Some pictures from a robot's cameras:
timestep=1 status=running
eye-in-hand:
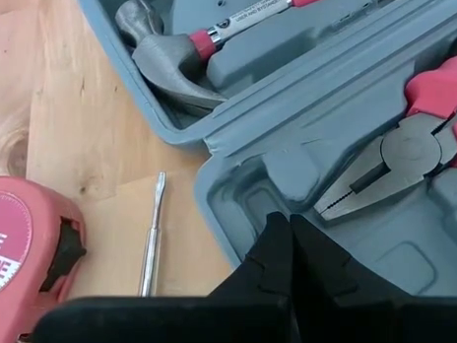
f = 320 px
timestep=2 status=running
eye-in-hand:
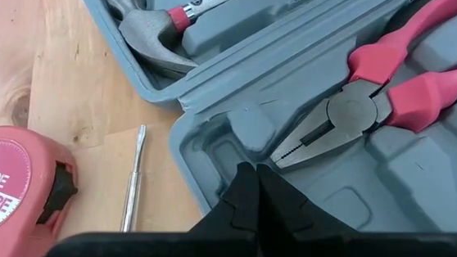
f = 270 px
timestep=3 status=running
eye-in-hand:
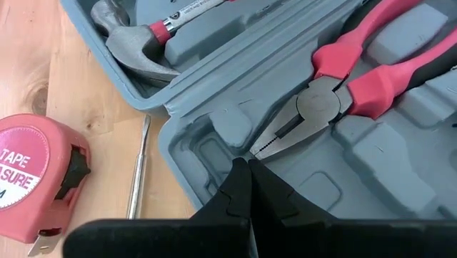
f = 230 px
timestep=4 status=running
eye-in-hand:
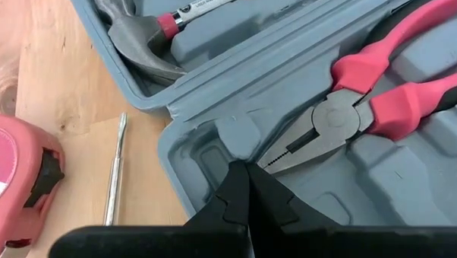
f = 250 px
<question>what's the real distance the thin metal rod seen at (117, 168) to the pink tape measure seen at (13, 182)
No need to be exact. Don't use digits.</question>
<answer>Four centimetres.</answer>
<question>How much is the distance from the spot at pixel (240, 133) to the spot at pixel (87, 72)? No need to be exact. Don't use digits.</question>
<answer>Eleven centimetres.</answer>
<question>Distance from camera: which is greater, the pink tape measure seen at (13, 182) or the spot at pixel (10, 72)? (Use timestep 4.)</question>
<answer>The spot at pixel (10, 72).</answer>
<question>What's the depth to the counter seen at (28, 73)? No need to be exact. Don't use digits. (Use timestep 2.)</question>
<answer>Sixteen centimetres.</answer>
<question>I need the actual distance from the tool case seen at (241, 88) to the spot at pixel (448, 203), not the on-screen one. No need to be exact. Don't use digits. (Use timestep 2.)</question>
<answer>Nine centimetres.</answer>
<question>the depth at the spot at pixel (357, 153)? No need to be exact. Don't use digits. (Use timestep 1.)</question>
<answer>Eleven centimetres.</answer>
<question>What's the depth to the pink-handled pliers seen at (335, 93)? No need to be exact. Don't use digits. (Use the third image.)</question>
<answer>Eleven centimetres.</answer>
